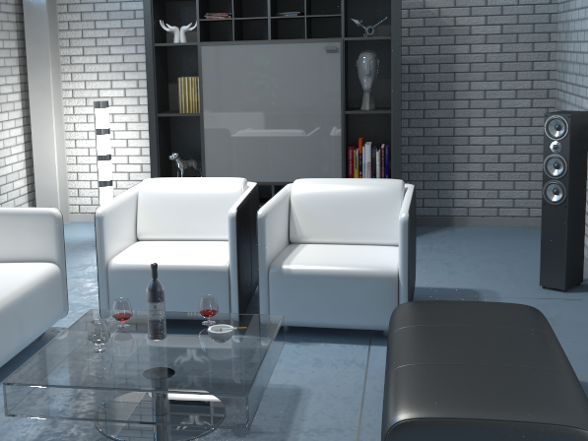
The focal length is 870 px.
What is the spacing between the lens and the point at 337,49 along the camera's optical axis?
643 centimetres

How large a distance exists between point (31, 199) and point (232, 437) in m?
4.62

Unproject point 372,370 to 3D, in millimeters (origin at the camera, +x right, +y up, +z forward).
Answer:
(356, -682, 4032)

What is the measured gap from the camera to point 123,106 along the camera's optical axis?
24.0 feet

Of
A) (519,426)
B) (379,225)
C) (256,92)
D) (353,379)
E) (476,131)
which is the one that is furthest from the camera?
(476,131)

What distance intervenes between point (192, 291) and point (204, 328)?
847mm

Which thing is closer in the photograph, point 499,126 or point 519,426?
point 519,426

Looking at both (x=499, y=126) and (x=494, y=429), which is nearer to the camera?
(x=494, y=429)

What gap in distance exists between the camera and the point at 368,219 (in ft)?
16.0

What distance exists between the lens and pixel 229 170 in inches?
264

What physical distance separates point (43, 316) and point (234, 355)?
1.42 meters

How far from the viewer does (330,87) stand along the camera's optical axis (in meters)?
6.49

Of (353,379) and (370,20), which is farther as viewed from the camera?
(370,20)

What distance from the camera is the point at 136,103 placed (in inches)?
287

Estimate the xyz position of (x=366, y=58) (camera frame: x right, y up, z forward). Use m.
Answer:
(0.54, 1.21, 6.50)

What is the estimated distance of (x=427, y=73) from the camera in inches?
274

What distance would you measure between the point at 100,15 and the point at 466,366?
5.16 m

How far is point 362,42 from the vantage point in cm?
676

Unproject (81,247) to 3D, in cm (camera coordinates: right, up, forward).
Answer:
(-162, -21, 658)

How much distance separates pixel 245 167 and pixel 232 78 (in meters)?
0.69

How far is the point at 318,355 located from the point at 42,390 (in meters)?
1.40

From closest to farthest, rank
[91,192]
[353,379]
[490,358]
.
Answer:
[490,358]
[353,379]
[91,192]

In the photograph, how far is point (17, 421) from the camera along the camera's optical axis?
3.50m
